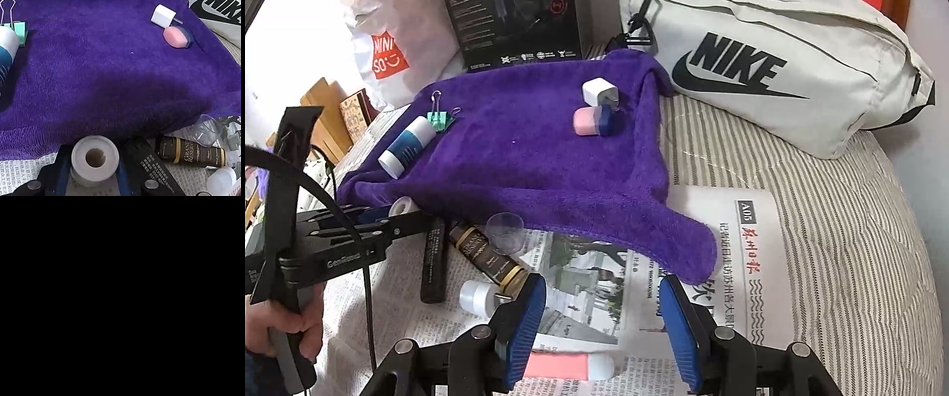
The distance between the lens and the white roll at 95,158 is 0.11 metres.
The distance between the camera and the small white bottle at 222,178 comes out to 0.12 metres.
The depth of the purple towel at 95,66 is 0.17 metres.
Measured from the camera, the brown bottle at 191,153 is 0.14 metres away.
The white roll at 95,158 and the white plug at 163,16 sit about 0.22 metres from each other.
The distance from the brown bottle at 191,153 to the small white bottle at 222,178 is 0.04 metres.
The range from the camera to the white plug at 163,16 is 0.23 metres.
